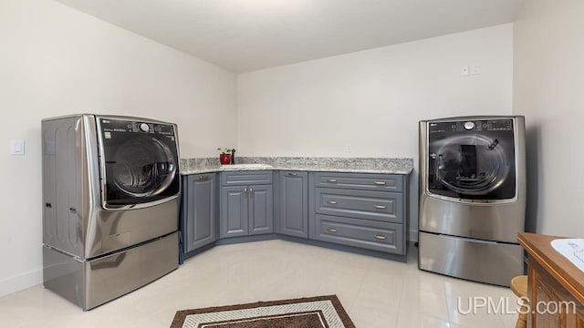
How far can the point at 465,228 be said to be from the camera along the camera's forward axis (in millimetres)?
2355

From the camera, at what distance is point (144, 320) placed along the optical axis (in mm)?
1824

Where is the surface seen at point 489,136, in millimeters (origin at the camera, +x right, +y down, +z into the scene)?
(1637, -231, 2254)

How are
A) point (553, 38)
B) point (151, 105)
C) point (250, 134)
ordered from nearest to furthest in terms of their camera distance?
point (553, 38) → point (151, 105) → point (250, 134)

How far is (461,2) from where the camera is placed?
2.37 m

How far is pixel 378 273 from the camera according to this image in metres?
2.51

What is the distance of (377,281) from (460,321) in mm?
662

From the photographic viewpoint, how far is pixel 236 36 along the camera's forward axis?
120 inches

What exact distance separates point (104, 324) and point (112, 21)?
2675 millimetres

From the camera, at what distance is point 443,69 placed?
3.09 metres

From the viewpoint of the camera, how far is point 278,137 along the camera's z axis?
412cm

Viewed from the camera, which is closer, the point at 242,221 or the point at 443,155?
the point at 443,155

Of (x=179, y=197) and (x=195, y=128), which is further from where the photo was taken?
(x=195, y=128)

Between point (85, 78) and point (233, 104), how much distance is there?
2061 mm

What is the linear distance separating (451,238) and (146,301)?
2.57 meters

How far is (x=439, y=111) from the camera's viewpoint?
312 centimetres

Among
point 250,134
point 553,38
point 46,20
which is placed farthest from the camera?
point 250,134

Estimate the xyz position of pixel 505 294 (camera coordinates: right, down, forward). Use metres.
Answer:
(1.69, 1.04, 2.15)

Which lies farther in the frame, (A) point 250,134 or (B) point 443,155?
(A) point 250,134

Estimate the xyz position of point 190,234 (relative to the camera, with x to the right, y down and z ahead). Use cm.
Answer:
(-106, 74, 283)

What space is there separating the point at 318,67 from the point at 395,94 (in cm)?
112

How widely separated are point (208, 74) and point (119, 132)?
2.08 m

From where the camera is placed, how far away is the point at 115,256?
2.09 metres
